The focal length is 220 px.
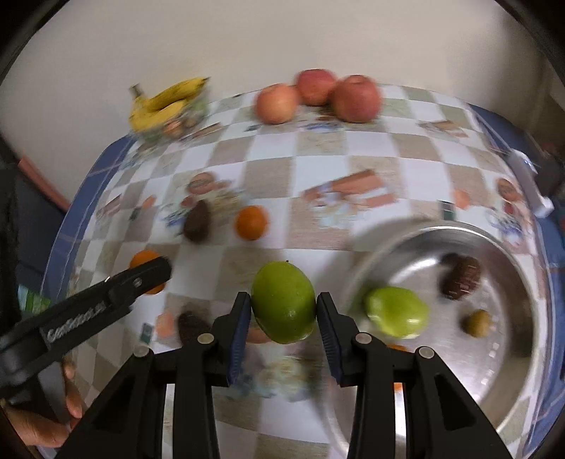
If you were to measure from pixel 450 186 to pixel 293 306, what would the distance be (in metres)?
0.237

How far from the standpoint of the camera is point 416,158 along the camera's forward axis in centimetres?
22.0

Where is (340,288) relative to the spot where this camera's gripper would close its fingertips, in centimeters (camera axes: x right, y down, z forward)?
(5.2, 0.5, 5.8)

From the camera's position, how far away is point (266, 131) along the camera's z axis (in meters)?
0.305

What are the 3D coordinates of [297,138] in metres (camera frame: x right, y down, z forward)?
(0.022, -0.147, 0.279)

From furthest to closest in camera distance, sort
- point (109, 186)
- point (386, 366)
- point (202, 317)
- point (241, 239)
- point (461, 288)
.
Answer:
point (109, 186) → point (241, 239) → point (202, 317) → point (461, 288) → point (386, 366)

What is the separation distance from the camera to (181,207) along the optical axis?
276 mm

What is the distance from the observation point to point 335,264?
0.652ft

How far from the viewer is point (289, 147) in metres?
0.273

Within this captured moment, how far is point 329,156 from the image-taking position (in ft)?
0.819

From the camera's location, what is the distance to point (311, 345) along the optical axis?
17.1cm

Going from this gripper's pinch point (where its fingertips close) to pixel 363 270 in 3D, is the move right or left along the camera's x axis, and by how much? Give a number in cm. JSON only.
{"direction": "right", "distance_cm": 6.2}

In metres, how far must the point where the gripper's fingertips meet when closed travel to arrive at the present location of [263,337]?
0.074

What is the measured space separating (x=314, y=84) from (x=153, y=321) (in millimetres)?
411

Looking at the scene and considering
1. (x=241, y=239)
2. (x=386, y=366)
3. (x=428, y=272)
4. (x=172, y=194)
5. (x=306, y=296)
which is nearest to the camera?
(x=386, y=366)

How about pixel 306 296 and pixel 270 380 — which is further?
pixel 270 380

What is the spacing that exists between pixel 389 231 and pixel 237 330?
17.6cm

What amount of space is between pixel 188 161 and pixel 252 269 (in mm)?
227

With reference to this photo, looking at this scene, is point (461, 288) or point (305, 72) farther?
point (305, 72)

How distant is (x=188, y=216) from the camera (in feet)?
0.753

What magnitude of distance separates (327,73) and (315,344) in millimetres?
389

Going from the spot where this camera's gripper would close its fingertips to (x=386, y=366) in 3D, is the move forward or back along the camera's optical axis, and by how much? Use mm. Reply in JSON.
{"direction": "back", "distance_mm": 70}

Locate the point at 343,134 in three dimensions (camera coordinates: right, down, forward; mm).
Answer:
(86, -151, 267)

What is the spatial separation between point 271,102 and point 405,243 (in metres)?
0.266

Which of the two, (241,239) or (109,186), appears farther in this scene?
(109,186)

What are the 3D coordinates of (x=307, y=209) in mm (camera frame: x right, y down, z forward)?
(27, -35, 229)

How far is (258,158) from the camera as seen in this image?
27.7 cm
